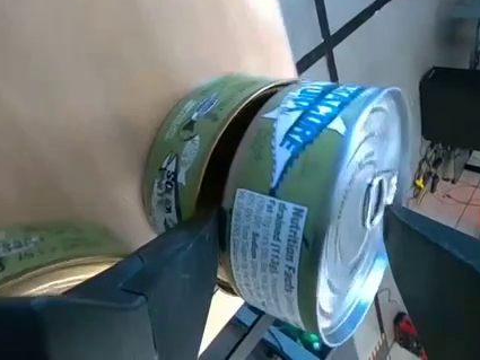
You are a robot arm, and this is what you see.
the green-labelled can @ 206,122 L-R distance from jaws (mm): 33 left
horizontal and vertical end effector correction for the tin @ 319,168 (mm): 1 right, 19 up
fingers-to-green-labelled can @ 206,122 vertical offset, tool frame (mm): 24 up
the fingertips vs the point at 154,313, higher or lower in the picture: higher
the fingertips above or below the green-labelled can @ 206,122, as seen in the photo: below
